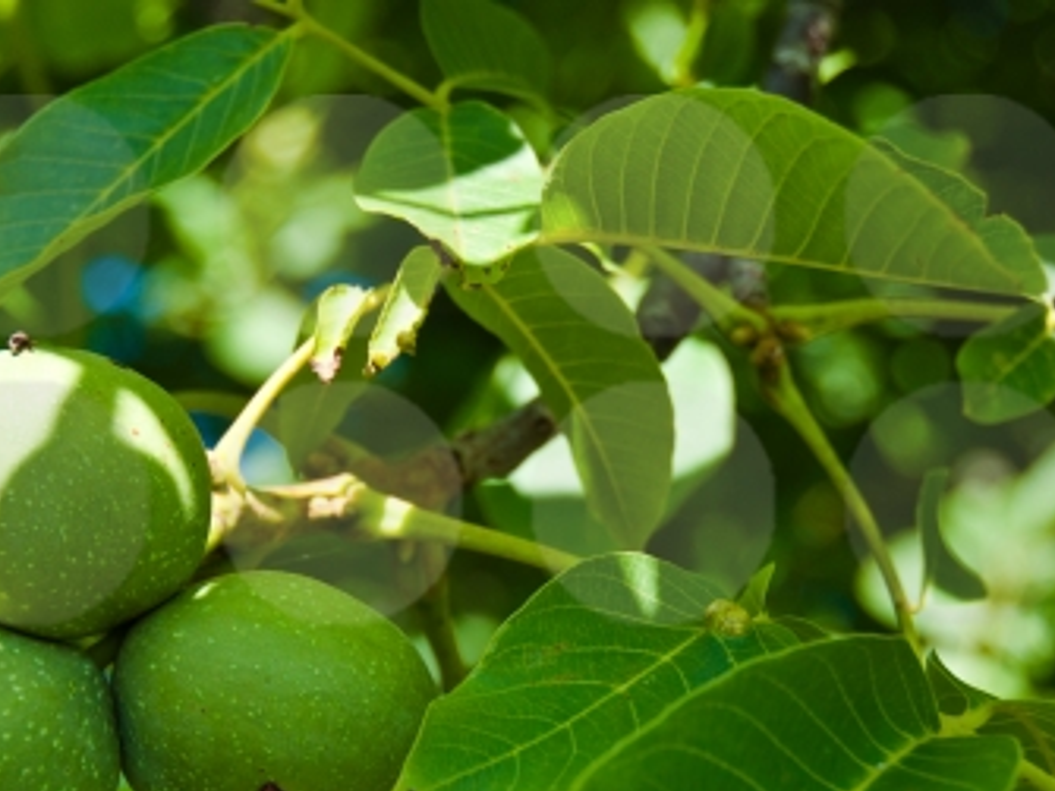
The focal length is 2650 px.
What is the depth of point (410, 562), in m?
0.449
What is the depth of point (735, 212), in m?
0.369
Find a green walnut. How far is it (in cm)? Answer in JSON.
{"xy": [269, 716], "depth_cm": 38.3}
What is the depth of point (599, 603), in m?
0.363
